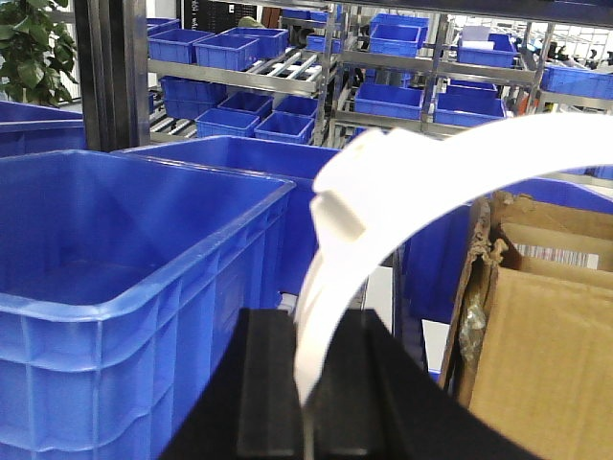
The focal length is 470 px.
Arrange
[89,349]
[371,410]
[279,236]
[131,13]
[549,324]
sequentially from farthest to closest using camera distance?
[131,13], [279,236], [549,324], [89,349], [371,410]

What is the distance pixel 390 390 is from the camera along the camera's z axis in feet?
0.27

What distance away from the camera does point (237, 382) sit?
0.281 feet

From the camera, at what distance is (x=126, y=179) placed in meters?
0.65

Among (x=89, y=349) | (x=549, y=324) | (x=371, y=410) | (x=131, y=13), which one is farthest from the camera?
(x=131, y=13)

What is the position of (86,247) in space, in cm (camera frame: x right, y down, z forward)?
(-30.6, 4.5, 67.0)

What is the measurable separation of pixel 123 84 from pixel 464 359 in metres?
0.69

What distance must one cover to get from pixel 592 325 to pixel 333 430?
0.26 meters

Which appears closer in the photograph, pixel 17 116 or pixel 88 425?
pixel 88 425

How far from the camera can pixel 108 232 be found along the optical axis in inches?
26.22

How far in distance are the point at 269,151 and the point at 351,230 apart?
895 millimetres

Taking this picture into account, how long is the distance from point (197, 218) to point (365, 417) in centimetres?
58.0

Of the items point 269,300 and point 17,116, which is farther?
point 17,116

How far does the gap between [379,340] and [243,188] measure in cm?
52.3

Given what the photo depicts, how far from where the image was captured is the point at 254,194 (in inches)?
23.87

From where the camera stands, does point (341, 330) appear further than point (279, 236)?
No

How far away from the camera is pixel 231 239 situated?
14.50 inches

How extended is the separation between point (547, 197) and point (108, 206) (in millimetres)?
668

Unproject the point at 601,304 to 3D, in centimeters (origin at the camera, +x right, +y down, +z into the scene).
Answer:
(17.1, 5.1, 27.8)

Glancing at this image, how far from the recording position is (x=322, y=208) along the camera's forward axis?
102 mm

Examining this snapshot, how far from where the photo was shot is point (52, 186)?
0.61m

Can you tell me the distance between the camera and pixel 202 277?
0.33 m

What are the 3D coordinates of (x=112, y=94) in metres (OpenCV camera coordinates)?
(-0.313, -0.197, 0.777)
